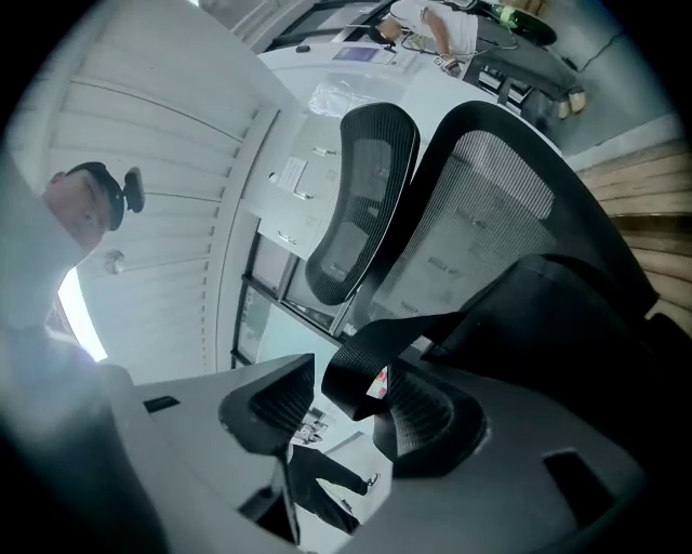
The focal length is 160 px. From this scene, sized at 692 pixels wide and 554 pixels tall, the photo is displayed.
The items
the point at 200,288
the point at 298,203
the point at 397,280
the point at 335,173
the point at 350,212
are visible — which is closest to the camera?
the point at 350,212

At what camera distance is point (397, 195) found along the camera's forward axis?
221 millimetres

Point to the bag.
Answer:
(590, 315)

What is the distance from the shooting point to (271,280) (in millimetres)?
2099

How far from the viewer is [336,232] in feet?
1.101

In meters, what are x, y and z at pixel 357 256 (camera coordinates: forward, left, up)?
(0.306, -0.021, 0.036)

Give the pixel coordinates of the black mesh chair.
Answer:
[488,206]

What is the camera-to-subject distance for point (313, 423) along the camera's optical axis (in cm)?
237.2

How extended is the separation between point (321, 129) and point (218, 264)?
75.58 inches

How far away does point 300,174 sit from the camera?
0.908 meters

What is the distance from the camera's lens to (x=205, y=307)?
2000 mm

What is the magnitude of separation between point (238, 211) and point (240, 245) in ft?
1.465

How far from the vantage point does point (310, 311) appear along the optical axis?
6.502 feet

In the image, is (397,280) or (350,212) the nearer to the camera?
(350,212)

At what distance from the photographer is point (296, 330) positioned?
2050mm

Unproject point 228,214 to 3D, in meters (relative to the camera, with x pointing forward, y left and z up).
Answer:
(1.601, 1.364, 0.714)

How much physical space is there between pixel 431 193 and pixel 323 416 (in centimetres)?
276.9

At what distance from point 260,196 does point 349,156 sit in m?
1.721

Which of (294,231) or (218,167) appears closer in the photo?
(294,231)
